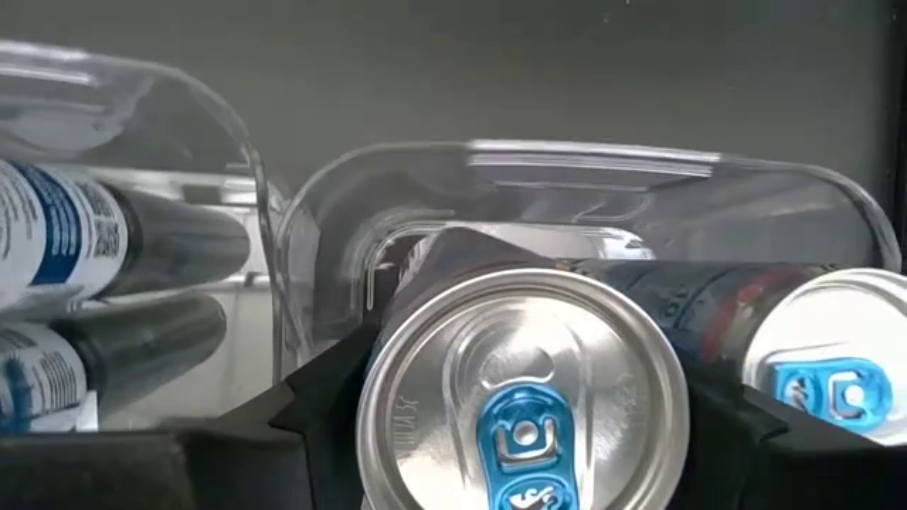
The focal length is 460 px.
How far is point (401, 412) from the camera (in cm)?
7.1
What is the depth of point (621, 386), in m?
0.074
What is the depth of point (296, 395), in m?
0.068
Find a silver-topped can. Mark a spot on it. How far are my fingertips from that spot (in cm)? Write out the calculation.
Where the fingertips would meet: pixel (497, 336), depth: about 10.9 cm
Silver-topped can: pixel (523, 404), depth: about 6.9 cm
Ahead = object depth - fingertip depth = 6.9 - 10.9 = -4.0 cm
Right of the fingertips: about 0.0 cm
Down from the fingertips: about 0.4 cm
Straight-line distance = sqrt(ahead^2 + right^2 + down^2) = sqrt((-4.0)^2 + 0.0^2 + 0.4^2) = 4.0 cm
